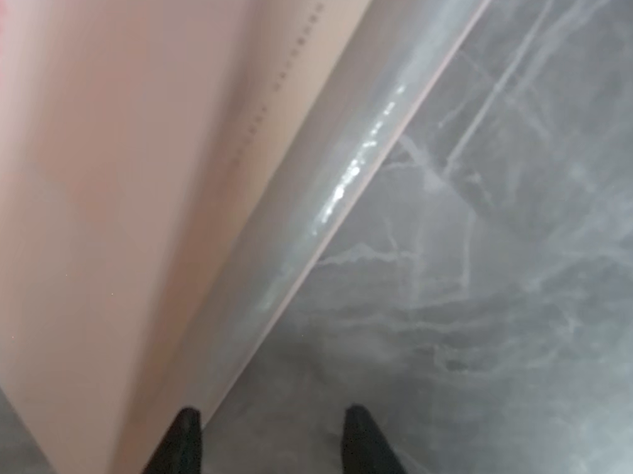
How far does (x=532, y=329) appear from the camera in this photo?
10.8 centimetres

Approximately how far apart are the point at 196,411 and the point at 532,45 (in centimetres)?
11.2

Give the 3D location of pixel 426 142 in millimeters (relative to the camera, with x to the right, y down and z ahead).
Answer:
(28, -24, 113)

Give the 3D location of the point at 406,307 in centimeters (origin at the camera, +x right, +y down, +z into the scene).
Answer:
(2.3, 1.7, 11.6)

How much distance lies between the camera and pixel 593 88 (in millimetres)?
102

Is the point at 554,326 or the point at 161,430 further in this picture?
the point at 161,430

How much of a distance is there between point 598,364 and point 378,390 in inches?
1.98

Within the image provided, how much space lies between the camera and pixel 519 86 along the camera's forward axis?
10.6cm

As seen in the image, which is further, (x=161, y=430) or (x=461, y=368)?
(x=161, y=430)

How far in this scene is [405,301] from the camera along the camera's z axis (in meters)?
0.116

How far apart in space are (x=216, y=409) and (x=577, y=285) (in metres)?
0.104

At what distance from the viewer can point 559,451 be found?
0.353 ft

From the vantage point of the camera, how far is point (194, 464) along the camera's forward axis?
0.086 metres

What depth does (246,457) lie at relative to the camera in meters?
0.132

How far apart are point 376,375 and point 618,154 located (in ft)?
0.248

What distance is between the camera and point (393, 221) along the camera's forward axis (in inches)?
4.59

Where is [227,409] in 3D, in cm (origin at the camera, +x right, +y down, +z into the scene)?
(-2.8, 4.9, 13.3)

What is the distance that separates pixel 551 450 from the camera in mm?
108

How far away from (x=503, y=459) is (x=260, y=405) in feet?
0.210

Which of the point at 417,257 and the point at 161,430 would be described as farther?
the point at 161,430
